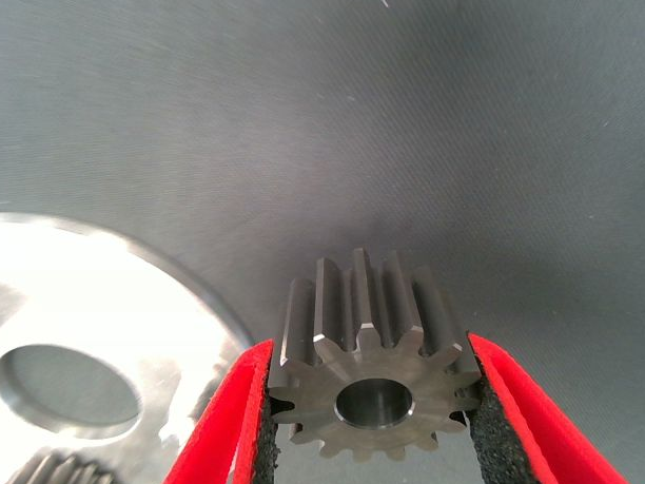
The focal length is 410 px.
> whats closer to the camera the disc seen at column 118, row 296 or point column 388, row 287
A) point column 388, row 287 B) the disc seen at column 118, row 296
A)
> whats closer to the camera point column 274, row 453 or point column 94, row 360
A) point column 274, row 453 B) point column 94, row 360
A)
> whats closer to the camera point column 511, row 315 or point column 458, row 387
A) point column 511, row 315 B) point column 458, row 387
B)
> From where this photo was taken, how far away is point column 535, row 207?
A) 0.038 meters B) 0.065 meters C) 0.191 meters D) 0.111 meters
D)
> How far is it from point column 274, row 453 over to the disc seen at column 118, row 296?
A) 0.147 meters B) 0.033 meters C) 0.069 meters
C)
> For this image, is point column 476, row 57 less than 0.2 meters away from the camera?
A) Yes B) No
A)
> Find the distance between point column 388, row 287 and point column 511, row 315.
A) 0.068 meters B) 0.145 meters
A)
